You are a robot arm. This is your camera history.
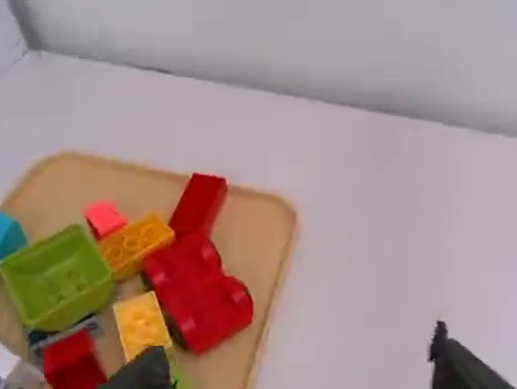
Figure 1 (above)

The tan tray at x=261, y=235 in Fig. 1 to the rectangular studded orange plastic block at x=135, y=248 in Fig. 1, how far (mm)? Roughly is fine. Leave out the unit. 108
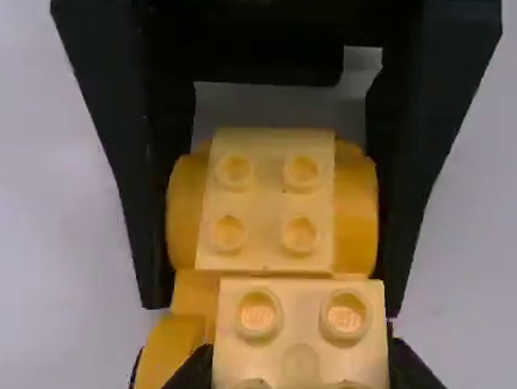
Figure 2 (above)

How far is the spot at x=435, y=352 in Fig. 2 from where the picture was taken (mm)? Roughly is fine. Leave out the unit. 130
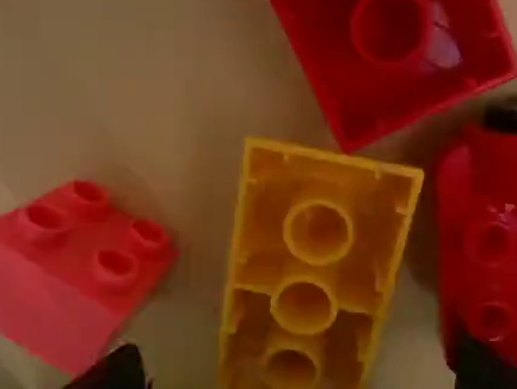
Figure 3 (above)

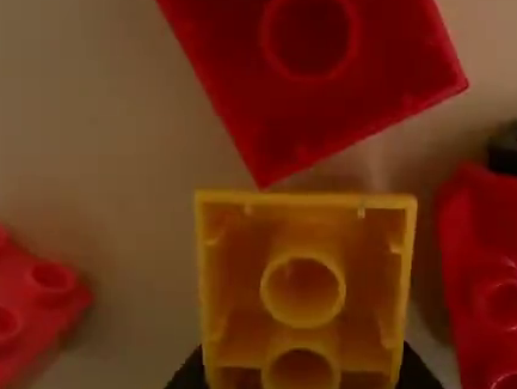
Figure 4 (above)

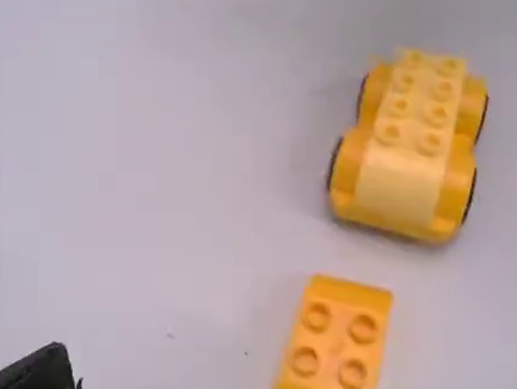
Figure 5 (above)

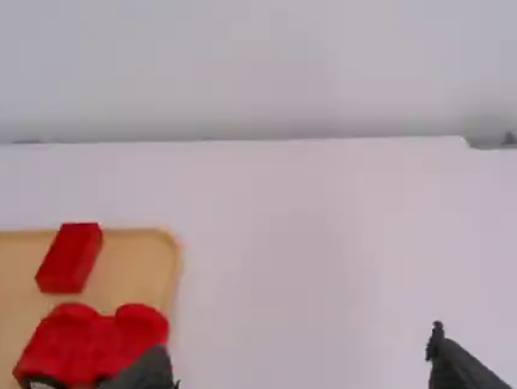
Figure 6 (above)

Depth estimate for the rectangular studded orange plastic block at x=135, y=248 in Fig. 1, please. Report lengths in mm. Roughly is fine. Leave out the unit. 394
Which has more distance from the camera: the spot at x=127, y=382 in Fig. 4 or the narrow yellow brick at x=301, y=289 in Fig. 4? spot at x=127, y=382 in Fig. 4
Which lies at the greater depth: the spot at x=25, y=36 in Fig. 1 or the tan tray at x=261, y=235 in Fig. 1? spot at x=25, y=36 in Fig. 1
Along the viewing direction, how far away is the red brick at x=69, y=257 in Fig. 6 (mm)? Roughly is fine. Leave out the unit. 397
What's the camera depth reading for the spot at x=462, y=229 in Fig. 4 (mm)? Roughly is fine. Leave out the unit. 71
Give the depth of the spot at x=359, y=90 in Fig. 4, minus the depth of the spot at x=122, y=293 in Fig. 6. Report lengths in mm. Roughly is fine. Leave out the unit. -328
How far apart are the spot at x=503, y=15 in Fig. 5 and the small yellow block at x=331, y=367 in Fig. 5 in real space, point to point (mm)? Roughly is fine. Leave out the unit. 255
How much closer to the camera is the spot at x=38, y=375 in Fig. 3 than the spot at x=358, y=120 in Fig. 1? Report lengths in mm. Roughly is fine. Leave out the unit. 388
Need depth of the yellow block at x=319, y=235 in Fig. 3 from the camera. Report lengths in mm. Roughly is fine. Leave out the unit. 90
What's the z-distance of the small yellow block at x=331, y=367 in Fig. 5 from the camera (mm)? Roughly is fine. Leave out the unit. 150
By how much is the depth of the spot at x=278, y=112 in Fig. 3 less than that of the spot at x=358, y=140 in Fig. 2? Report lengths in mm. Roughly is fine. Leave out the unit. 63
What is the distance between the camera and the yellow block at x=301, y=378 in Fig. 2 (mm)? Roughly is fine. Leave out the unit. 83
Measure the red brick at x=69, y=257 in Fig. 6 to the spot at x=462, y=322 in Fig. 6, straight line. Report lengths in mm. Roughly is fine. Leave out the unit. 321
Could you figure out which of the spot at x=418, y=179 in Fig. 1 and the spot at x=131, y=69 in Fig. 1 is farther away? spot at x=131, y=69 in Fig. 1
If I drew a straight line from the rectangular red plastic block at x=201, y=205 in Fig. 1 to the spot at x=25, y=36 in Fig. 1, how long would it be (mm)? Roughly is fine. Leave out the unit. 414
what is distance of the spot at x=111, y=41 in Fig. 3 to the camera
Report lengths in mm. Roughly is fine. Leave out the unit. 105
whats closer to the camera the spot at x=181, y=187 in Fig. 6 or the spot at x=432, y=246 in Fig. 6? spot at x=432, y=246 in Fig. 6
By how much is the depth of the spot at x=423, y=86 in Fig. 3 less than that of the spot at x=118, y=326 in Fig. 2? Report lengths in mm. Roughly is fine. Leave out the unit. 66
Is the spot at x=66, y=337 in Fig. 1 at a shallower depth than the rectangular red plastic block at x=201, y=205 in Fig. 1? yes
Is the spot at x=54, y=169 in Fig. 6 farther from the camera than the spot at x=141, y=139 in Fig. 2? yes
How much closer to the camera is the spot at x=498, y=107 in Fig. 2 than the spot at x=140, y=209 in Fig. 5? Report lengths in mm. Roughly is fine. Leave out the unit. 57
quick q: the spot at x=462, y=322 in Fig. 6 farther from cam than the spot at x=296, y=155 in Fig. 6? no
